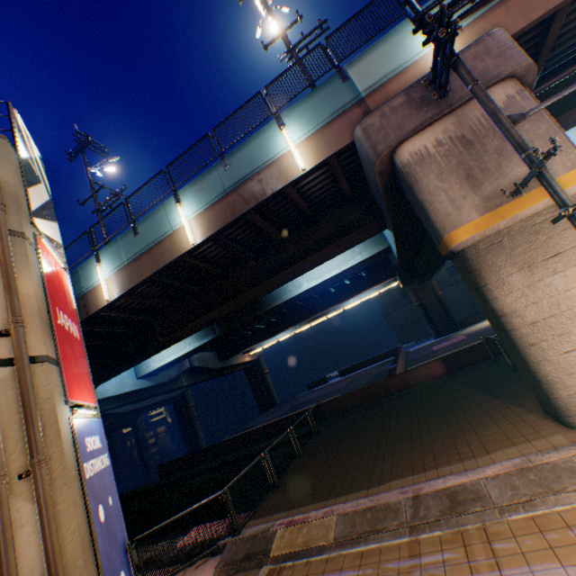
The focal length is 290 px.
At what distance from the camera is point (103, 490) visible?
6.79 meters

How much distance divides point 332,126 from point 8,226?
30.0 feet

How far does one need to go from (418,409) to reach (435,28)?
12.0 m

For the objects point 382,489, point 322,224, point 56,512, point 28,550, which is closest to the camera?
point 28,550

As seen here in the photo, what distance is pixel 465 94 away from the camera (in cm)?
736

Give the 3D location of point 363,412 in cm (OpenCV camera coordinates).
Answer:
(391, 649, 1498)

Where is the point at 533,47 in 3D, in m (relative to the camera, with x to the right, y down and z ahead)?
(7.67, -7.53, 9.01)

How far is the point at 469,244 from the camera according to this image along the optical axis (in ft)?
23.3

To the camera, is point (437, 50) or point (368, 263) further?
point (368, 263)

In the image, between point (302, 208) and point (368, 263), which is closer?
point (302, 208)

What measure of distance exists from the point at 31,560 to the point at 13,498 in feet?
3.15

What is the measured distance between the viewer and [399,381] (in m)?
15.8

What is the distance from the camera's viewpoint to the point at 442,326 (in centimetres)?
3403

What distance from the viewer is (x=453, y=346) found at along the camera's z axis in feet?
76.6

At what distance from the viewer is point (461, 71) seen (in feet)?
19.4

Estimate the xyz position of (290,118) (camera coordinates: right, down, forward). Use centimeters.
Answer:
(8, -599, 1016)

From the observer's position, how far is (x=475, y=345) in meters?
14.6

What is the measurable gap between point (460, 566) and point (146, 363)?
23.6 metres

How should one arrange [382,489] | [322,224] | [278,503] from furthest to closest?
[322,224] → [278,503] → [382,489]

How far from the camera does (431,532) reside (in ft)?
17.1

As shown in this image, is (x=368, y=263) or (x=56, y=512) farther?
(x=368, y=263)

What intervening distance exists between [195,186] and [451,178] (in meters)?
8.96

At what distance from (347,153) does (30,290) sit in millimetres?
9912
